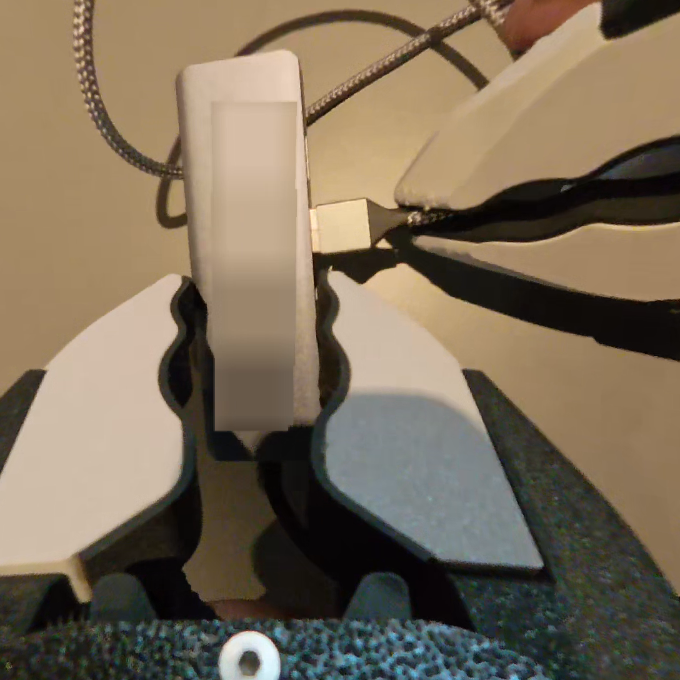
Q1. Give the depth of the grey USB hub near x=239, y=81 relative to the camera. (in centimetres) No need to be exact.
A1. 12 centimetres.

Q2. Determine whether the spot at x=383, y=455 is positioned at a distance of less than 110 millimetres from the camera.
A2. yes

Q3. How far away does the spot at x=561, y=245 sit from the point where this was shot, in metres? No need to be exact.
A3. I'd say 0.12 metres.

